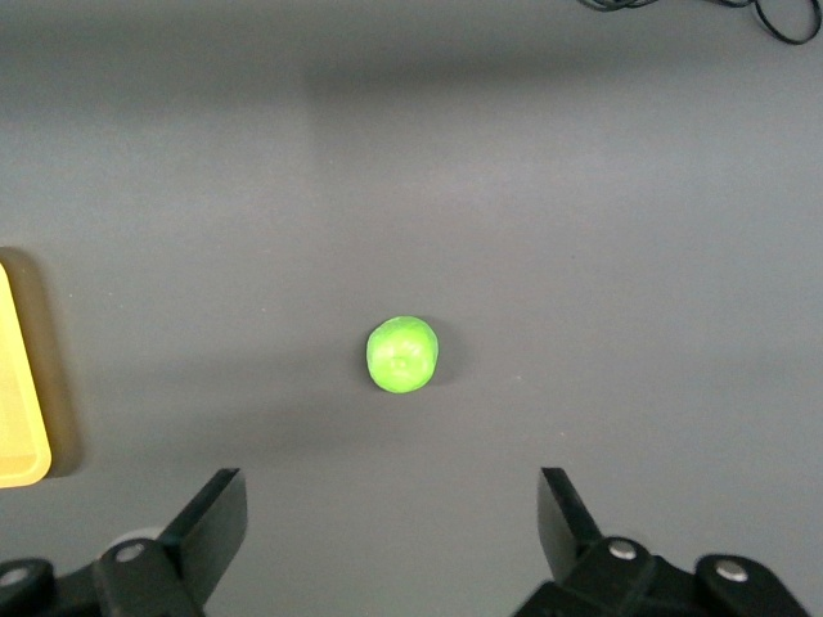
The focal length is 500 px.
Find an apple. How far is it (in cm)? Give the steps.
Position in the image: (403, 355)
Edges: (402, 316), (402, 392)
Apparent size = 392 - 316 = 76 px
Real size ≈ 7.6 cm
Distance = focal length × real size / apparent size = 500 × 7.6 / 76 = 50.0 cm
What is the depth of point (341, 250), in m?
0.53
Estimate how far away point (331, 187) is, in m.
0.52
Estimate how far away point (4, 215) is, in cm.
51.3
